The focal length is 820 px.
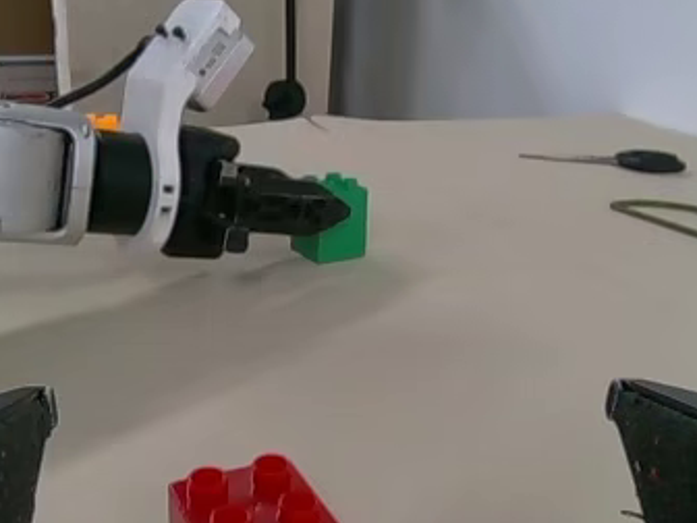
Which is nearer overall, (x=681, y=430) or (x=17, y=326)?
(x=681, y=430)

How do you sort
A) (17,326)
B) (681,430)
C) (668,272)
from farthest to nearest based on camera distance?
(668,272)
(17,326)
(681,430)

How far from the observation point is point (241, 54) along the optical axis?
39.0 centimetres

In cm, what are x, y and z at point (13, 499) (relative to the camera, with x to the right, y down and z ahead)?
(-3.6, 2.5, 8.3)

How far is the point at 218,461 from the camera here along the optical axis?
0.258 metres

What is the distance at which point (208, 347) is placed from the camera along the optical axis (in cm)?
33.8

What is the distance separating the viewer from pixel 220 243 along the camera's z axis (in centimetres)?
39.4

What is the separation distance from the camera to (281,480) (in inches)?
7.34

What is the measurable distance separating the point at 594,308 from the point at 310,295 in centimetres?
13.9

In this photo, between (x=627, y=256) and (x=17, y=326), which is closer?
(x=17, y=326)

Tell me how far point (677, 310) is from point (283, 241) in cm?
21.3

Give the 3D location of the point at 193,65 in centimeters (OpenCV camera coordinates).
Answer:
(-7.0, -8.7, 37.1)

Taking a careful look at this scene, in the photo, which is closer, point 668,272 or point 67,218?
point 67,218

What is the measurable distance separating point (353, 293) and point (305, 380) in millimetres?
96

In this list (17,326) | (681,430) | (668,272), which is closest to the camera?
(681,430)

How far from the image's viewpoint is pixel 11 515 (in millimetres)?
83

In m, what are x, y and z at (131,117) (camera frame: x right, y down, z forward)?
(-0.100, -0.066, 0.379)

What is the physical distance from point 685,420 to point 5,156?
0.999 ft

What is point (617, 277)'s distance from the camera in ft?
1.481

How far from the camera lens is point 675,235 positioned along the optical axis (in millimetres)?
530

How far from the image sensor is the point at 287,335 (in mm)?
355

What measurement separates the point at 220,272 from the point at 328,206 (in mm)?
65

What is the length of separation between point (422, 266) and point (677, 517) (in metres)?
0.363
